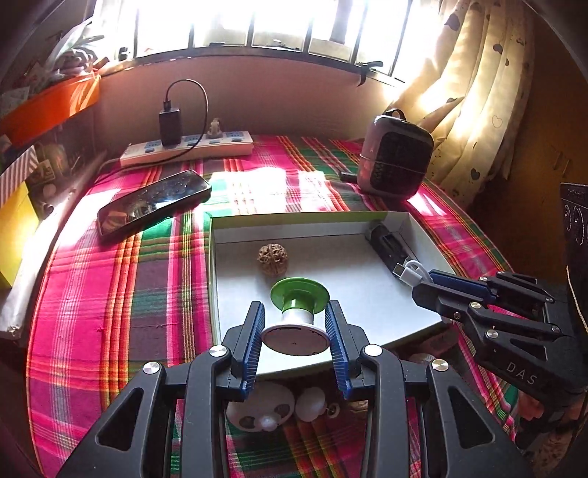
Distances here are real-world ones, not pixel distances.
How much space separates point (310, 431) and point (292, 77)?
62.8 centimetres

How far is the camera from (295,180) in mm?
340

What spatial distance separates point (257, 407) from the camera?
11.1cm

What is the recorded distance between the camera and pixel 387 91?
0.50 metres

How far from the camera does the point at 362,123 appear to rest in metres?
0.56

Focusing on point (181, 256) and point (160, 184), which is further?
point (160, 184)

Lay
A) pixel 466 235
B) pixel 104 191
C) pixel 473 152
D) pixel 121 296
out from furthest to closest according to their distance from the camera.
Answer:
pixel 473 152 → pixel 466 235 → pixel 104 191 → pixel 121 296

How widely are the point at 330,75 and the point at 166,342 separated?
24.77 inches

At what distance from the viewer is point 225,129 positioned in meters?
0.48

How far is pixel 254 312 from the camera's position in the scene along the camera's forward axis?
0.350ft

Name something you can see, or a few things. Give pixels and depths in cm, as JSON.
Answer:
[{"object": "open white box", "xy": [367, 294], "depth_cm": 21.1}, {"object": "phone", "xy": [154, 200], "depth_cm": 24.5}, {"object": "green-and-white spool-shaped holder", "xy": [298, 313], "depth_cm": 10.7}, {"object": "black battery charger", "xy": [389, 246], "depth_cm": 23.7}, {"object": "small heater", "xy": [397, 157], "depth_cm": 29.4}, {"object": "walnut", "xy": [273, 258], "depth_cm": 19.7}]

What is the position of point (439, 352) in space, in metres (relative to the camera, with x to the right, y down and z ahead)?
(0.128, 0.090, 0.154)

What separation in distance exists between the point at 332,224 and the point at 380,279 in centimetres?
8.0

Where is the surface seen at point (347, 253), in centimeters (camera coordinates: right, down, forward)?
(5.8, 0.4, 24.5)

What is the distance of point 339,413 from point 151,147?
465mm

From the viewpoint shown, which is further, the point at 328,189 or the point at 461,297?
the point at 328,189

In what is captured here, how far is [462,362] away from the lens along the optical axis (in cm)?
16.7

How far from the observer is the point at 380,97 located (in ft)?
1.69
